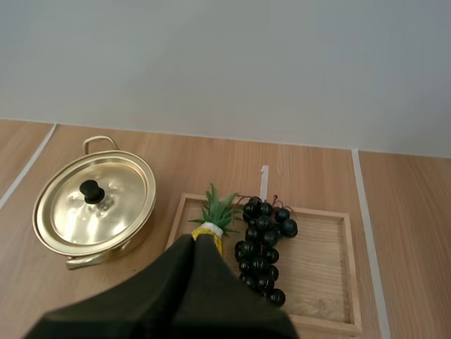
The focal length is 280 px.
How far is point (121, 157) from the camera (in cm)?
42.2
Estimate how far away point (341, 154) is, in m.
0.508
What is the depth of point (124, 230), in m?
0.353
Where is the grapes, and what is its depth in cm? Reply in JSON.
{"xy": [261, 244], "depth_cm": 35.8}
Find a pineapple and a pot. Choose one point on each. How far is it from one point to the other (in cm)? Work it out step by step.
Pineapple: pixel (208, 224), depth: about 37.0 cm
Pot: pixel (94, 200), depth: about 37.0 cm
Offset across the image: about 15.8 cm
Depth offset = 37.0 - 37.0 = 0.0 cm
Straight-line distance = sqrt(offset across the image^2 + depth offset^2) = sqrt(15.8^2 + 0.0^2) = 15.8 cm
